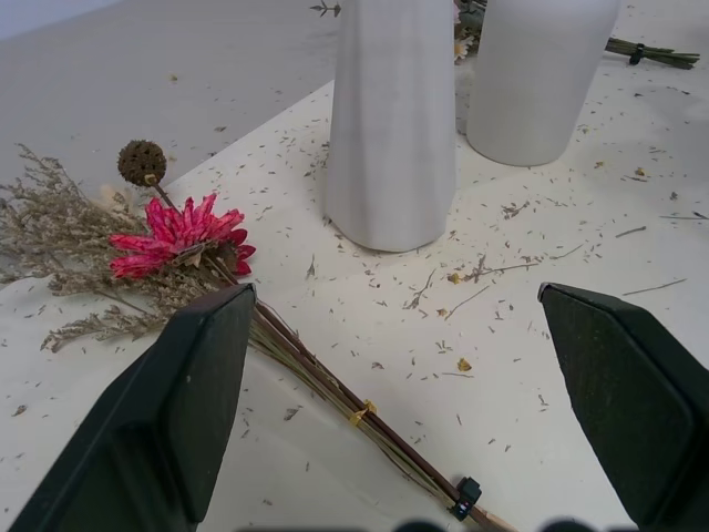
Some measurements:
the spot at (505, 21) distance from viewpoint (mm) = 250
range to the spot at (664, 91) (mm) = 373
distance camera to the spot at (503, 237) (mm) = 260
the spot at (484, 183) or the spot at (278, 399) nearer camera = spot at (278, 399)
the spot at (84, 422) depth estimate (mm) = 60
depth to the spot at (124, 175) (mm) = 243
